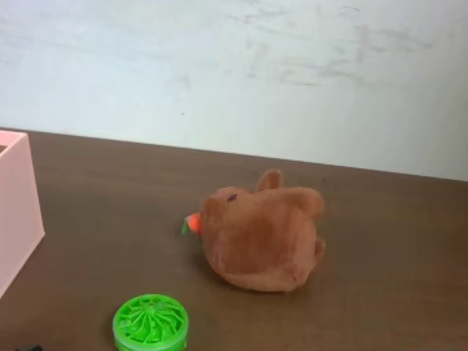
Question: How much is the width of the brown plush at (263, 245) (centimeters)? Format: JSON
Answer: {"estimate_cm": 10.0}

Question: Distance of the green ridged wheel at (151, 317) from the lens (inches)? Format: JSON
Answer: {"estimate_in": 11.7}

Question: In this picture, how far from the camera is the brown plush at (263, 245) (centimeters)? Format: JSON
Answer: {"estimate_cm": 34.0}

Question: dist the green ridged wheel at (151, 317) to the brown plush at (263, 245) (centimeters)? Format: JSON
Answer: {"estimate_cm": 10.3}

